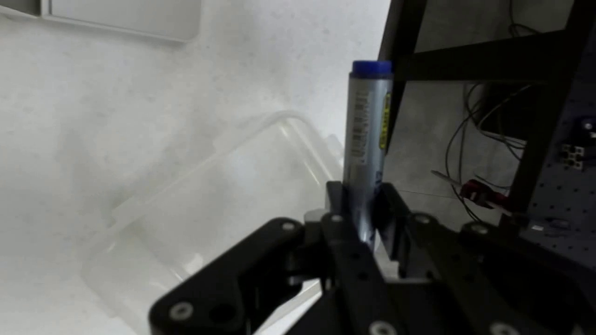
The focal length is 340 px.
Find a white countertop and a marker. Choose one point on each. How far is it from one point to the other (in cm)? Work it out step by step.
White countertop: at (69, 111), depth ≈ 25.6 cm
Marker: at (368, 120), depth ≈ 14.4 cm
Difference across the image ≈ 20.2 cm
Depth difference = 25.6 - 14.4 = 11.2 cm
Straight-line distance = √(difference across the image² + depth difference²) = √(20.2² + 11.2²) = 23.1 cm
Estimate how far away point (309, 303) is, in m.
0.333
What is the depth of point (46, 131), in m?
0.257
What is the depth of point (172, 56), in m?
0.257
